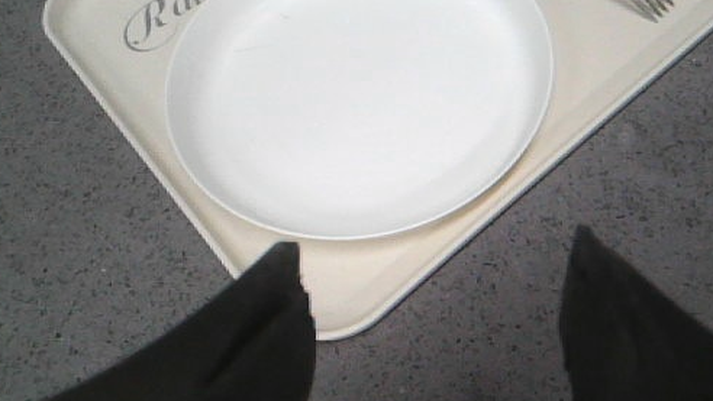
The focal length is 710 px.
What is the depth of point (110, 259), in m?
0.32
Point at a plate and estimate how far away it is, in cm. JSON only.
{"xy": [360, 83], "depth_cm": 35.3}
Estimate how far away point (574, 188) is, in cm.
31.9
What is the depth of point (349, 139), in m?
0.34
